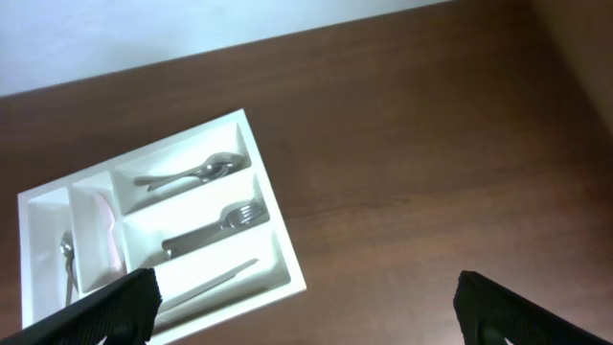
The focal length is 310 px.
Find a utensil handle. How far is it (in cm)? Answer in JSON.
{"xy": [177, 245], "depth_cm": 53.8}
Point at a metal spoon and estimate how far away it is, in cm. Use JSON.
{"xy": [67, 248], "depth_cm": 55.9}
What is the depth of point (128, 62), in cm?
69.4
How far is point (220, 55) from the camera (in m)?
0.68
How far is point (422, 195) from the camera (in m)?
0.54
